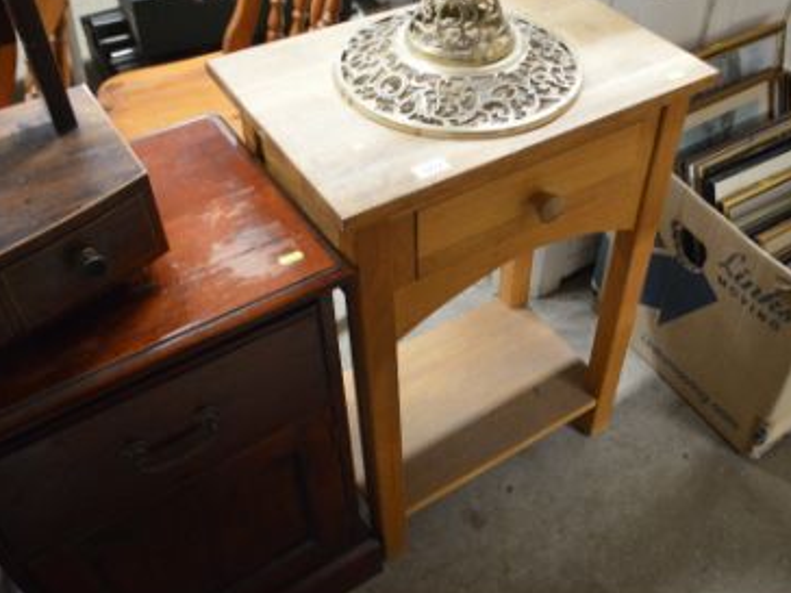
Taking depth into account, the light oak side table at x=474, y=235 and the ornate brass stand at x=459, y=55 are 0.2 m apart.
